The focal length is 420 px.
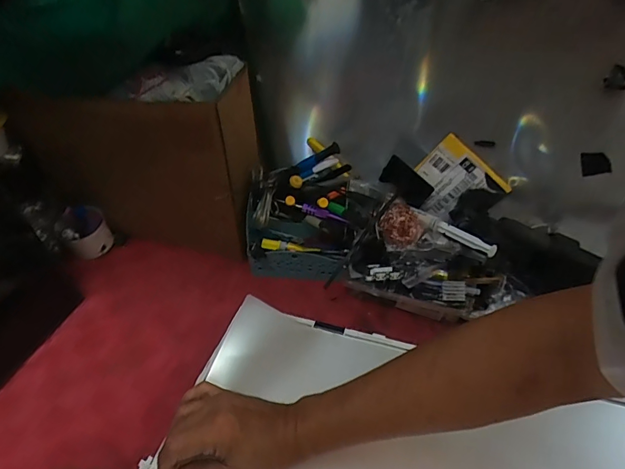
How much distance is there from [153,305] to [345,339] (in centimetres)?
26.7

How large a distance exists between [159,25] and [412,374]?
409 mm

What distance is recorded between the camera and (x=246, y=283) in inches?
23.48

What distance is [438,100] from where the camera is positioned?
0.734 meters

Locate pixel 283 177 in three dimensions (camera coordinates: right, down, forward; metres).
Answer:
(-0.038, -0.075, 0.563)

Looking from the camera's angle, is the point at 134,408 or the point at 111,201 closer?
the point at 134,408

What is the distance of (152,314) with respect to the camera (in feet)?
1.845

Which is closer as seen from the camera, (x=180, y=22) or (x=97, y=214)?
(x=180, y=22)

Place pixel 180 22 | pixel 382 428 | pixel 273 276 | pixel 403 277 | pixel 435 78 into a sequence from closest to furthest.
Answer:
pixel 382 428 < pixel 180 22 < pixel 403 277 < pixel 273 276 < pixel 435 78

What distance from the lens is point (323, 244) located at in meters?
0.590

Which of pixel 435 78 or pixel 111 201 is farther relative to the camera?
pixel 435 78

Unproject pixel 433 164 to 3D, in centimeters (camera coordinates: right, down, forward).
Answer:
(16.8, -9.7, 58.6)

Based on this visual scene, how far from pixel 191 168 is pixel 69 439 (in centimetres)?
31.7

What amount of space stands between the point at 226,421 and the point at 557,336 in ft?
0.873

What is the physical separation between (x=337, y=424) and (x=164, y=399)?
0.722ft

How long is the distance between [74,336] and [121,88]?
30.3 centimetres

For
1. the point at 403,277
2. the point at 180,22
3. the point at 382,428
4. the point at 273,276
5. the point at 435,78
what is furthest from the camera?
the point at 435,78

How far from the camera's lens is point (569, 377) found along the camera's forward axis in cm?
29.7

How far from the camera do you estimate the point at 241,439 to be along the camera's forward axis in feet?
1.172

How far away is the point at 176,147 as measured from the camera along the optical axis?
1.636ft

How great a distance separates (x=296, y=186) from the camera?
0.551 metres

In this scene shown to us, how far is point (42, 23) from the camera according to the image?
1.136 feet

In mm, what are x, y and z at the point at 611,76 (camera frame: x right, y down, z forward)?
(335, -177, 475)
